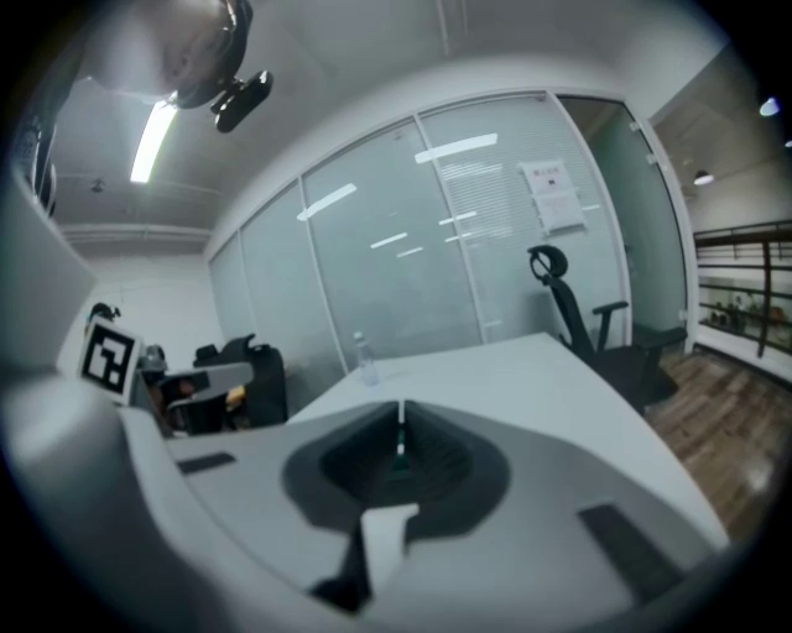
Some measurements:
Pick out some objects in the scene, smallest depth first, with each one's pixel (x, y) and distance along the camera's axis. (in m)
black office chair: [265, 397], 0.737 m
clear plastic bottle: [369, 375], 0.748 m
white paper notice: [556, 199], 0.843 m

